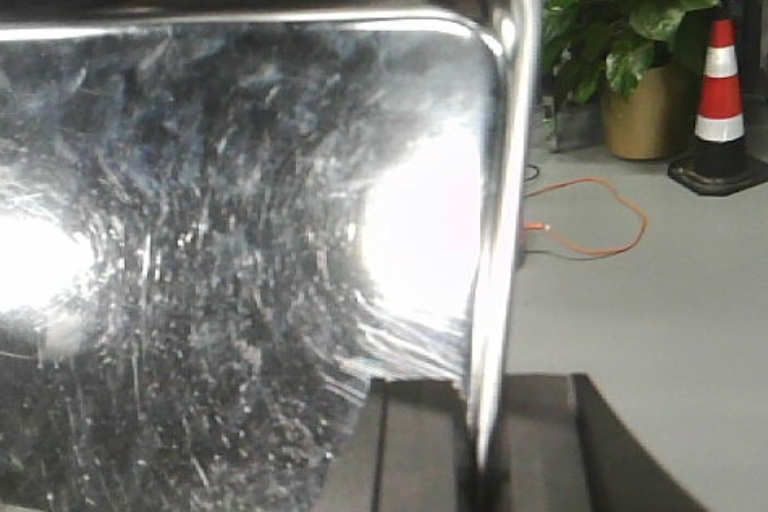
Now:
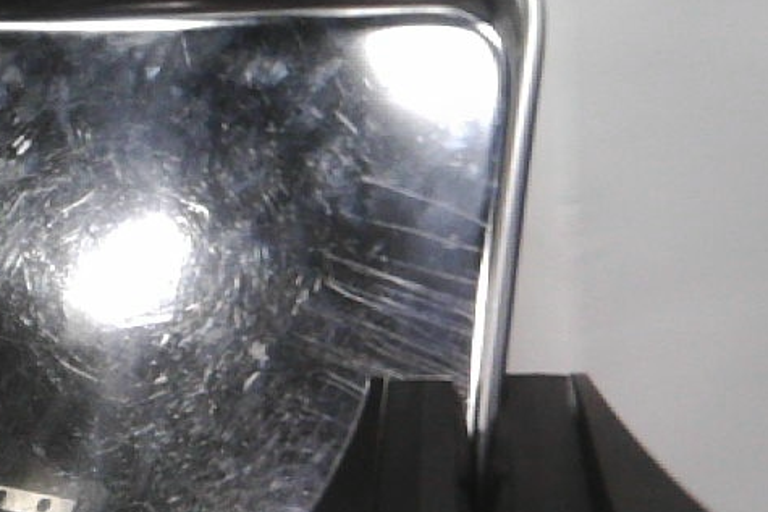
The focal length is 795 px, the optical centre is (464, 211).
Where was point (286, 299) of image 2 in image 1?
[281, 303]
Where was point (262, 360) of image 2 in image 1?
[257, 365]
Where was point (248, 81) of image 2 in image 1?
[240, 85]
